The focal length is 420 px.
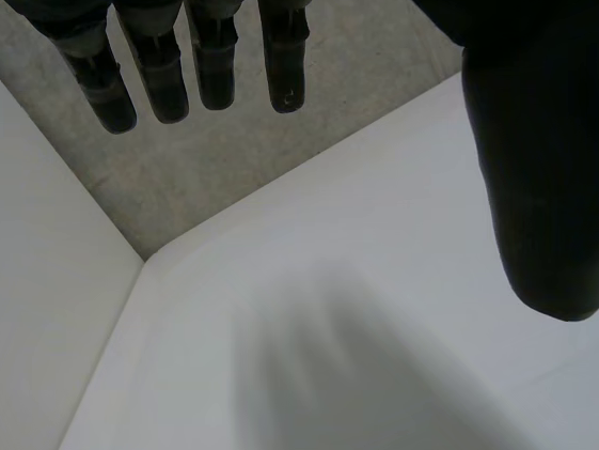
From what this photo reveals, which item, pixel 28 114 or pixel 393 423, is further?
pixel 28 114

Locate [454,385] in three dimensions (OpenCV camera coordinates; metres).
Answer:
(0.073, 0.075, 0.194)

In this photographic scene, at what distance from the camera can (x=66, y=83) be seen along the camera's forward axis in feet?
1.952

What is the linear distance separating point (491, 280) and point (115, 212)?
58.3 centimetres

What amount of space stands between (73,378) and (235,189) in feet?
1.222

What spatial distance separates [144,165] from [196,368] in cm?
41.5

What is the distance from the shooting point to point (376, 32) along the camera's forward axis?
0.633 meters

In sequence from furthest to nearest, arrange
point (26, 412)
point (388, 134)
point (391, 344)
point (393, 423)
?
point (388, 134), point (26, 412), point (391, 344), point (393, 423)

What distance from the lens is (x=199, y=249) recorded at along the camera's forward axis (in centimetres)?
57.4

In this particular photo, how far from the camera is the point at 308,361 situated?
26.2cm

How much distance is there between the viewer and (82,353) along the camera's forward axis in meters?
0.418

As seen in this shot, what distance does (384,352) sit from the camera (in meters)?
0.235

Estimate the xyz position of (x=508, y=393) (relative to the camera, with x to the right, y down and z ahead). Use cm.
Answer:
(9.0, 7.3, 17.7)

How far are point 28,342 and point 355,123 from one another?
1.714 ft

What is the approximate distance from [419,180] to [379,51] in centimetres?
32.0

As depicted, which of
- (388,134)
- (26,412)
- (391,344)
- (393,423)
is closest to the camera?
(393,423)

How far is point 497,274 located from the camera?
246 millimetres

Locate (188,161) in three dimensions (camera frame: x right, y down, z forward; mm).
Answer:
(-173, -98, 655)

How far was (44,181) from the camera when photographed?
53.4 centimetres

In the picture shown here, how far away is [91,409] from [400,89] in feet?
1.946

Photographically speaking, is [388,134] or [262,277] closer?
[262,277]

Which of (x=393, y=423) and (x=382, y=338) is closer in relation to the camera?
(x=393, y=423)

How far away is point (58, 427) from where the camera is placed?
1.110ft
